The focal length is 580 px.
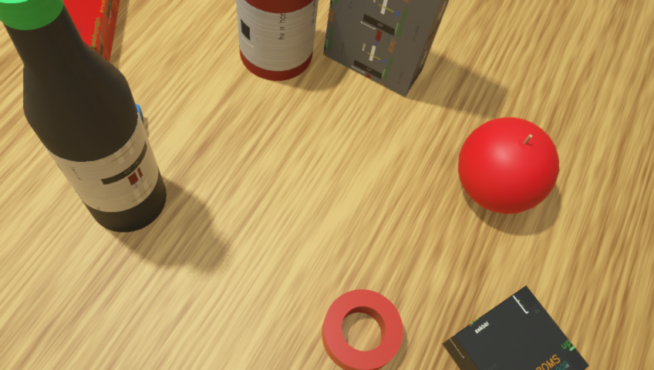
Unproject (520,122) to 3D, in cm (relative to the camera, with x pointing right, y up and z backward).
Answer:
(15.0, 4.9, -44.8)

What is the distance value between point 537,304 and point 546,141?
12.3 centimetres

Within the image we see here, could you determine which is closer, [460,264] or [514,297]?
[514,297]

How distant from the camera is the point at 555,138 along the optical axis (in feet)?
1.73

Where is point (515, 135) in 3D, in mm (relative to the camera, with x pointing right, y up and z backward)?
(143, 38, -437)

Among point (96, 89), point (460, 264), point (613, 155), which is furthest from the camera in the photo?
point (613, 155)

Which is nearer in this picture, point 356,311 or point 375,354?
point 375,354

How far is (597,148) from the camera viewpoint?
52.5 centimetres

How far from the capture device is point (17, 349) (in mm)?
405

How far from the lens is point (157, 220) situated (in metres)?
0.46

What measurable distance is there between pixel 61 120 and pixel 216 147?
0.597ft

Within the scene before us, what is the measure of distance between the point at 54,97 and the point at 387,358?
27.1 cm

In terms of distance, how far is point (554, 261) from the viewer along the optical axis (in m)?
0.47

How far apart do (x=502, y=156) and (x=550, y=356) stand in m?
0.15

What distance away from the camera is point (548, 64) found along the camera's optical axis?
56.4 cm

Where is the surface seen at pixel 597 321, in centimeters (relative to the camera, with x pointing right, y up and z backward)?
(21.2, -10.7, -45.3)

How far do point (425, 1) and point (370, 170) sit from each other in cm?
14.5

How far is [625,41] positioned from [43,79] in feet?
1.78

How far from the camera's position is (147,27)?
1.770 feet

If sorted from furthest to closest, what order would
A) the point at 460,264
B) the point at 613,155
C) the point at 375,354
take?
the point at 613,155, the point at 460,264, the point at 375,354

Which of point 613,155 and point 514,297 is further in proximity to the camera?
point 613,155

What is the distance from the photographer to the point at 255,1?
442 millimetres

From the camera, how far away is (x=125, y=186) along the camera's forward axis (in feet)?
1.28
